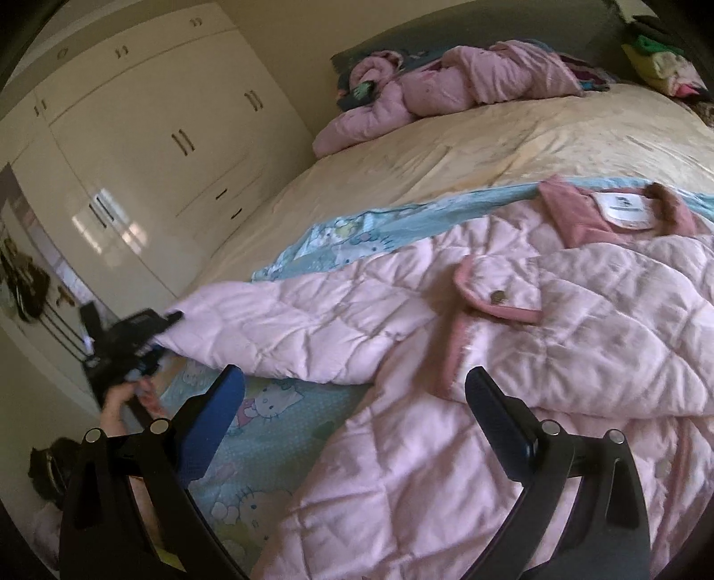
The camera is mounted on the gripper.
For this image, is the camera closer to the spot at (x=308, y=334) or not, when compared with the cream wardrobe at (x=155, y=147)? Yep.
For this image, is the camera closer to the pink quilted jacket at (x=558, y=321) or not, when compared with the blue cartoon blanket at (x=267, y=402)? Yep.
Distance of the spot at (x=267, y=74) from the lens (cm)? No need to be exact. 188 centimetres.
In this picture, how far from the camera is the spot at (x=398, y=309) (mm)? 269 millimetres.
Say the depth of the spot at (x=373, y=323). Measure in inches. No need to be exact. 11 inches.
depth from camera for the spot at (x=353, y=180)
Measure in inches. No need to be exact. 32 inches.
